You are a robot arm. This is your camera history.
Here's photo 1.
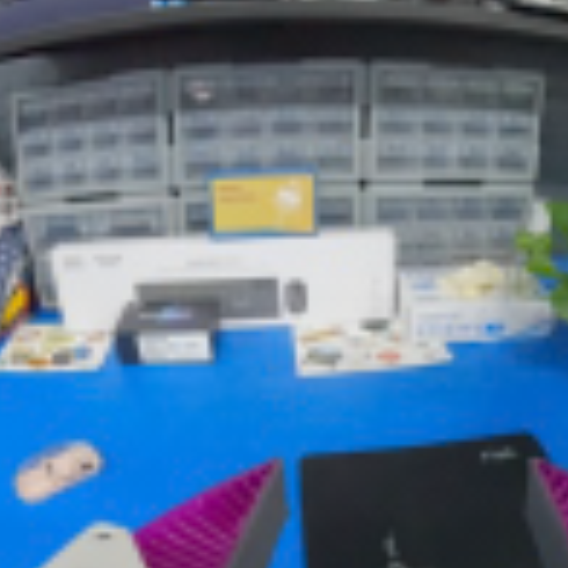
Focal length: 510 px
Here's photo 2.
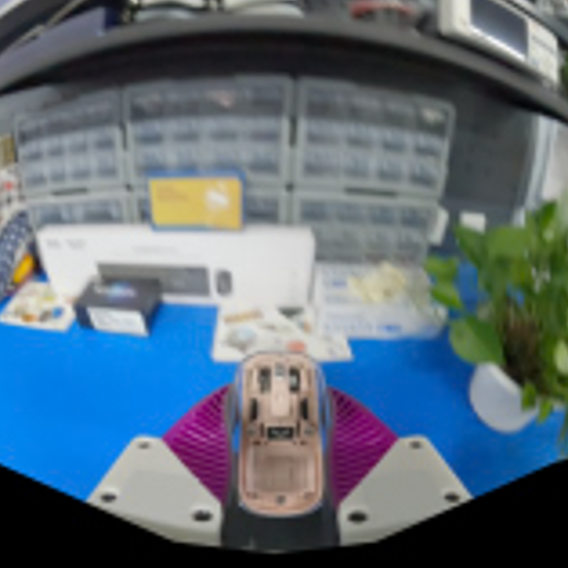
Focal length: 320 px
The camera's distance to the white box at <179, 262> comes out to 0.52 metres.
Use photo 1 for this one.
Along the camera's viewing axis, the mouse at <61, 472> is 0.48 metres out.
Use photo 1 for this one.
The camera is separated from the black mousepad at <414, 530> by 0.40 metres.
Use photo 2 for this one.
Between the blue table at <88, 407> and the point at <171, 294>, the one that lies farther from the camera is the point at <171, 294>.
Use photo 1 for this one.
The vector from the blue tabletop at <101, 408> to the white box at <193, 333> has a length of 0.16 metres.
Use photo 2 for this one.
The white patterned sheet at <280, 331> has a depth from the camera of 0.52 metres.
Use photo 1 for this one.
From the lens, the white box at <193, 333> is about 0.68 metres away.
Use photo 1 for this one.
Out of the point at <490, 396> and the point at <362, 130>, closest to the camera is the point at <490, 396>.
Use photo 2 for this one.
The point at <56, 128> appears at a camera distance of 0.43 metres.
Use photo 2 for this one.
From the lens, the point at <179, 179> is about 0.44 metres away.
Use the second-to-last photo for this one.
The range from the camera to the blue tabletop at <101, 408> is 0.61 metres.
